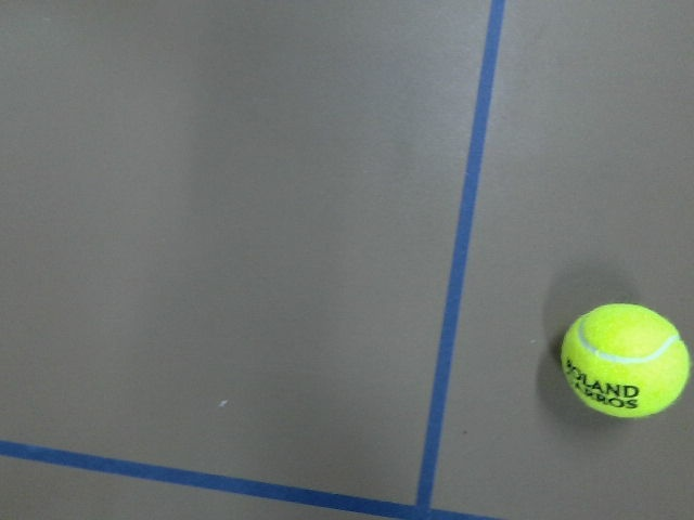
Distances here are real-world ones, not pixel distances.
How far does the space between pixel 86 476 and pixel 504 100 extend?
41.6 cm

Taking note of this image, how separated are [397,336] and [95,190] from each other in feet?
0.843

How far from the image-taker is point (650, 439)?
34.6cm

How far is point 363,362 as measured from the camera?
362mm

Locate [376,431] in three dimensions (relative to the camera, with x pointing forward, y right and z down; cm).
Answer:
(35.6, 2.1, 12.4)

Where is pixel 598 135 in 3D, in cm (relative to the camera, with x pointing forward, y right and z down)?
(37.0, 18.6, -9.1)

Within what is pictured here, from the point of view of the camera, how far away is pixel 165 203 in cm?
38.3

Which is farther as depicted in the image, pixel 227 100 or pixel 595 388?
pixel 227 100

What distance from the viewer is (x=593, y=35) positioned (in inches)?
14.93

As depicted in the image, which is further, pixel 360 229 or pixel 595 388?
pixel 360 229

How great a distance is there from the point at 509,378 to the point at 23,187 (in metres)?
0.396

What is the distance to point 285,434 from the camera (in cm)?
35.9

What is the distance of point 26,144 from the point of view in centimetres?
39.4

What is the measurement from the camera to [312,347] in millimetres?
365

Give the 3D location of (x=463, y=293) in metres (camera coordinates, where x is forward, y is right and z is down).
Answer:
(0.364, 0.085, 0.025)

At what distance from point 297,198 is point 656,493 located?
12.86 inches

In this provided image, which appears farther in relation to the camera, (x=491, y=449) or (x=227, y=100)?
(x=227, y=100)

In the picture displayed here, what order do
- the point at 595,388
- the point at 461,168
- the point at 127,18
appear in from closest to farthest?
the point at 595,388
the point at 461,168
the point at 127,18

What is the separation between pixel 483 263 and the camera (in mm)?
365

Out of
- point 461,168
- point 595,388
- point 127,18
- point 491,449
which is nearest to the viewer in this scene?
point 595,388

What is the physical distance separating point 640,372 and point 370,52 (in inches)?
11.44

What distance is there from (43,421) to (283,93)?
12.02 inches

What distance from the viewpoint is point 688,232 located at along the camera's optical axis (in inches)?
14.14
